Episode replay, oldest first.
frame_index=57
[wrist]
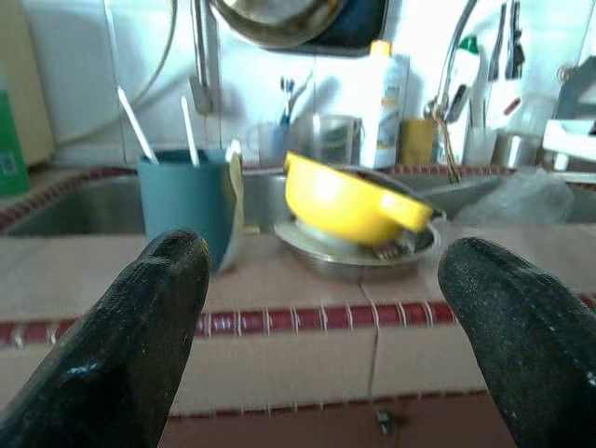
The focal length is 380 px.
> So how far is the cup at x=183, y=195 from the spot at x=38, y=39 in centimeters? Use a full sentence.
The Euclidean distance from the cup at x=183, y=195 to the spot at x=38, y=39 measures 63.2 cm.
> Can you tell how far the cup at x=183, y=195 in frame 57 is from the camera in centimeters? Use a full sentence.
The camera sees the cup at x=183, y=195 in frame 57 at a depth of 26.2 cm.
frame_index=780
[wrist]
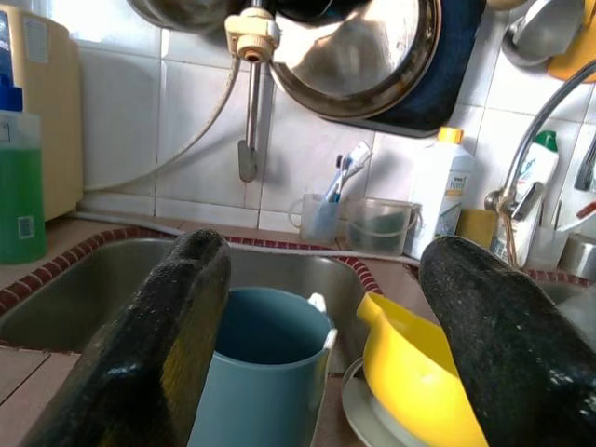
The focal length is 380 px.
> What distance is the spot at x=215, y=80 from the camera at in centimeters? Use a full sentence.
The camera depth at the spot at x=215, y=80 is 63.6 cm.
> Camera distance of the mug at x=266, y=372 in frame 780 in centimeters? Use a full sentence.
The mug at x=266, y=372 in frame 780 appears at a camera distance of 17.5 cm.
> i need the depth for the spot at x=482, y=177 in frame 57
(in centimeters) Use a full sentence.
The camera depth at the spot at x=482, y=177 in frame 57 is 77.3 cm.
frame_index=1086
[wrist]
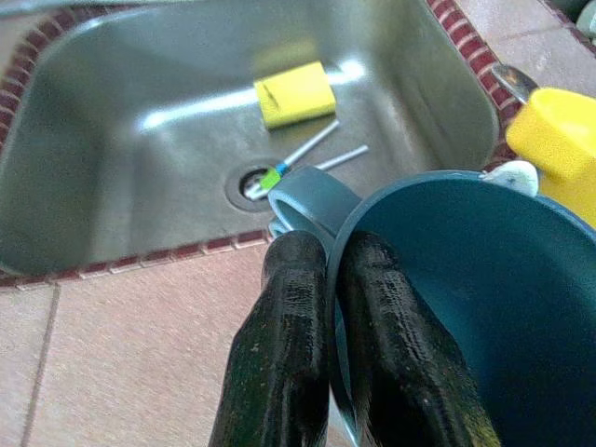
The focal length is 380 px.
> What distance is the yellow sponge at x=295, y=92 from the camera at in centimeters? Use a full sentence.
The camera depth at the yellow sponge at x=295, y=92 is 48.3 cm.
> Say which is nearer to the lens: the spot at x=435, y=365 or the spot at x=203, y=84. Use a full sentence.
Of the spot at x=435, y=365 and the spot at x=203, y=84, the shallower in depth is the spot at x=435, y=365.
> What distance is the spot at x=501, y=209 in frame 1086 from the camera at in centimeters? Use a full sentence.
The spot at x=501, y=209 in frame 1086 sits 8.8 cm from the camera.
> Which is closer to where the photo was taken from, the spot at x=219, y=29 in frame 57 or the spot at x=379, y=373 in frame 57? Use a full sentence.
Of the spot at x=219, y=29 in frame 57 and the spot at x=379, y=373 in frame 57, the camera is closer to the spot at x=379, y=373 in frame 57.
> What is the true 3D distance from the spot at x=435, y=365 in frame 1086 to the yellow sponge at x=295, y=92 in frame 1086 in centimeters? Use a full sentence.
The yellow sponge at x=295, y=92 in frame 1086 lies at a distance from the spot at x=435, y=365 in frame 1086 of about 47.1 cm.
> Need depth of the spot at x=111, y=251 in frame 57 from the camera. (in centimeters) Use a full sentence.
The spot at x=111, y=251 in frame 57 has a depth from the camera of 35.2 cm.
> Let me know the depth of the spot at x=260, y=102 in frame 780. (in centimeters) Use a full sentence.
Looking through the camera, the spot at x=260, y=102 in frame 780 is about 64.8 cm away.
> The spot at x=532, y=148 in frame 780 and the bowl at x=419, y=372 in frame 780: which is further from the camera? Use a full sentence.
Seen from the camera, of the spot at x=532, y=148 in frame 780 and the bowl at x=419, y=372 in frame 780 the further one is the spot at x=532, y=148 in frame 780.
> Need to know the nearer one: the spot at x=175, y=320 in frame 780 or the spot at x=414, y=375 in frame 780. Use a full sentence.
Weighing the spot at x=175, y=320 in frame 780 against the spot at x=414, y=375 in frame 780 for camera distance, the nearer is the spot at x=175, y=320 in frame 780.
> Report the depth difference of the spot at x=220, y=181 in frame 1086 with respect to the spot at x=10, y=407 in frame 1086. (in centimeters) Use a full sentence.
Taking the spot at x=10, y=407 in frame 1086 as the reference, the spot at x=220, y=181 in frame 1086 is farther away by 27.6 cm.
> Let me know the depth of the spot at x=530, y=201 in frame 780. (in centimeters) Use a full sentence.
The distance between the lens and the spot at x=530, y=201 in frame 780 is 64.2 cm.
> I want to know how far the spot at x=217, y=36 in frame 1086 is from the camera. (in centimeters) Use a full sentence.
The photo places the spot at x=217, y=36 in frame 1086 at a depth of 44.2 cm.
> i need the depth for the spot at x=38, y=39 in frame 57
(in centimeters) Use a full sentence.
The spot at x=38, y=39 in frame 57 has a depth from the camera of 66.0 cm.
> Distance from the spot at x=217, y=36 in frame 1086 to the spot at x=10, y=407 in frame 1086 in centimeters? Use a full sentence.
The distance from the spot at x=10, y=407 in frame 1086 to the spot at x=217, y=36 in frame 1086 is 40.7 cm.
